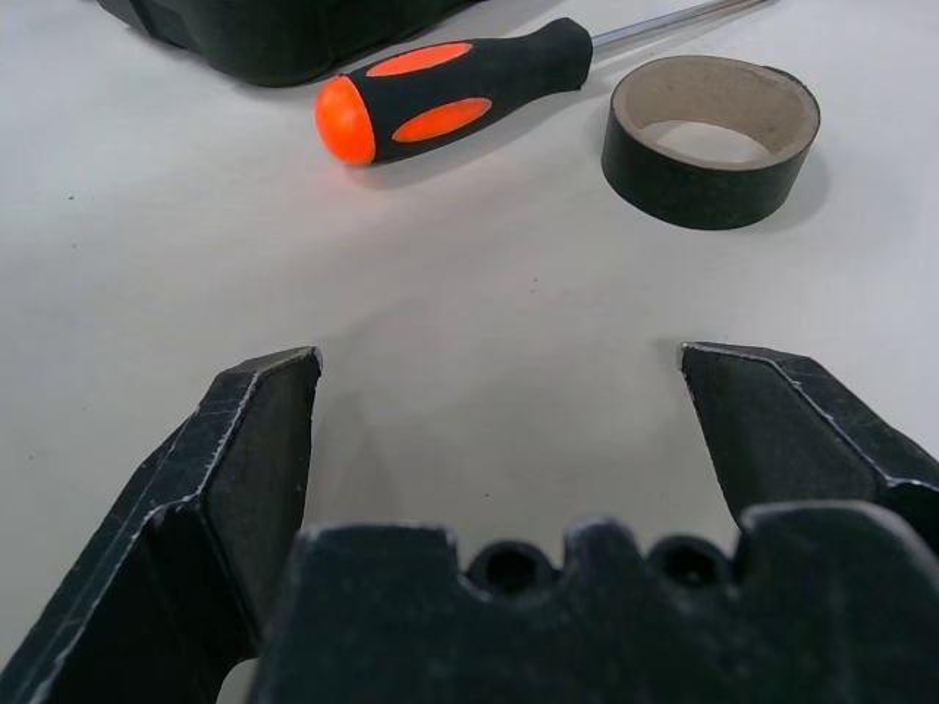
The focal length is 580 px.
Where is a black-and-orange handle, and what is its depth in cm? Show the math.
Position in the image: (415, 101)
Edge pixels: (441, 45), (470, 132)
Size in pixels = √((470 − 441)² + (132 − 45)²) = 92 px
Real size ≈ 2.3 cm
Depth = focal length × real size ÷ size in pixels = 580 × 2.3 ÷ 92 = 14.5 cm
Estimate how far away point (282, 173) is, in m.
0.164
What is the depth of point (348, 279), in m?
0.138
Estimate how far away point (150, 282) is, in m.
0.138
